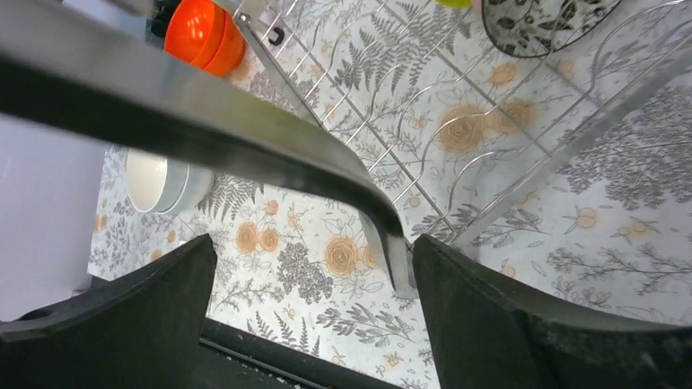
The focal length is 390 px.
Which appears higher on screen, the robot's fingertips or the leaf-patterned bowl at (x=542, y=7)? The leaf-patterned bowl at (x=542, y=7).
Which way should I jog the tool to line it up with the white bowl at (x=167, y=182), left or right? Left.
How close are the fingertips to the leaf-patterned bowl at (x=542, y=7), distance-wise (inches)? 9.9 inches.
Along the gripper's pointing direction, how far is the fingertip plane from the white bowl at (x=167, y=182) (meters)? 0.228 meters.
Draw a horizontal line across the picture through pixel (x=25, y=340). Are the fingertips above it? Yes.
